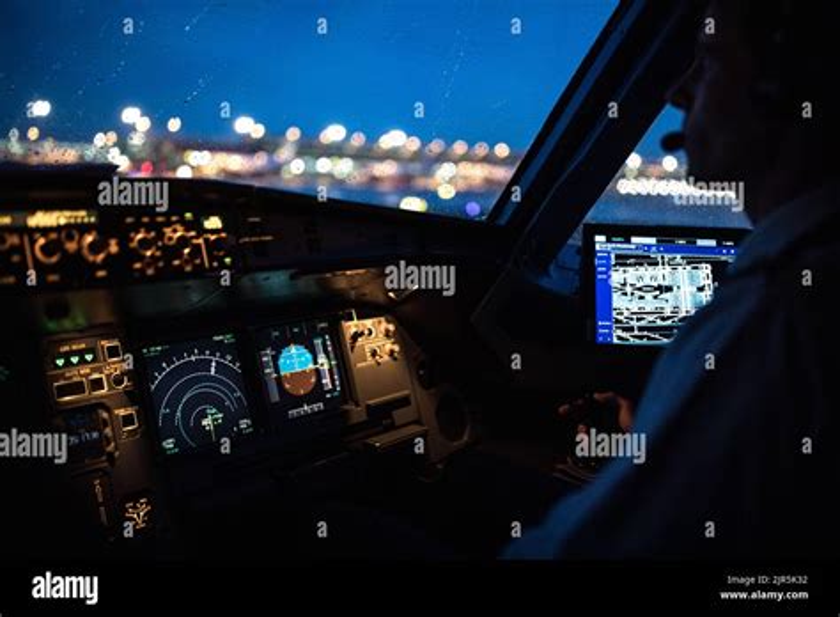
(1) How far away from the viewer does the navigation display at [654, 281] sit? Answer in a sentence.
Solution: The navigation display at [654, 281] lies at roughly 4.7 ft from the camera.
